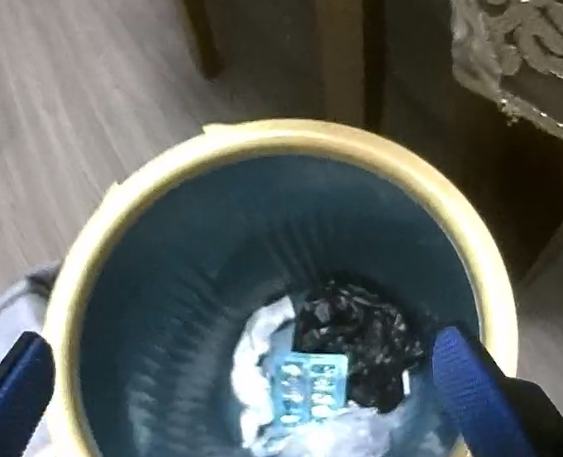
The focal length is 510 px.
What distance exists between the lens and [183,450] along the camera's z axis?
1.187ft

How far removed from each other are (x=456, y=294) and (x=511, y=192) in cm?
6.8

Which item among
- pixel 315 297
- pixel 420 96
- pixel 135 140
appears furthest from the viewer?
pixel 135 140

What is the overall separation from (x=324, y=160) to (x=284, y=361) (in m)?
0.236

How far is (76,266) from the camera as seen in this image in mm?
291

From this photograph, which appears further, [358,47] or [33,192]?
[33,192]

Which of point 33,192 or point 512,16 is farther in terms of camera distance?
point 33,192

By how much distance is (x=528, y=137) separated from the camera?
0.229 m

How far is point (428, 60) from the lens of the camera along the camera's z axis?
627mm

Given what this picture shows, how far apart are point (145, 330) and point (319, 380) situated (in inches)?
7.14

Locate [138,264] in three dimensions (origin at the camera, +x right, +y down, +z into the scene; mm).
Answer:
(-94, 24, 328)

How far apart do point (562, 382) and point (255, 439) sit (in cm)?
30.7

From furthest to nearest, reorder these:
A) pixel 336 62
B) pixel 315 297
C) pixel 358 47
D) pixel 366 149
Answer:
pixel 315 297 > pixel 336 62 > pixel 358 47 > pixel 366 149

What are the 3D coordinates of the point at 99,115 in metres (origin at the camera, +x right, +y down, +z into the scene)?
(-0.268, -0.166, 0.705)

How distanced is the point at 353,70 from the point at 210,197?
134 mm

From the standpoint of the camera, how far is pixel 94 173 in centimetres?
66.1

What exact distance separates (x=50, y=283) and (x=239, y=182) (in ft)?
0.537

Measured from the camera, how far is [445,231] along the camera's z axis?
0.264 metres

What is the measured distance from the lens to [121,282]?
0.320 metres

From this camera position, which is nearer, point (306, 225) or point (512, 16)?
point (512, 16)

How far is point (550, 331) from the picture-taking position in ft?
1.505

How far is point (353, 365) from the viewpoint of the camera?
0.457 m

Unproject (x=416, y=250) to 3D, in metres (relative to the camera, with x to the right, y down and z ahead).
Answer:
(0.085, 0.015, 0.313)
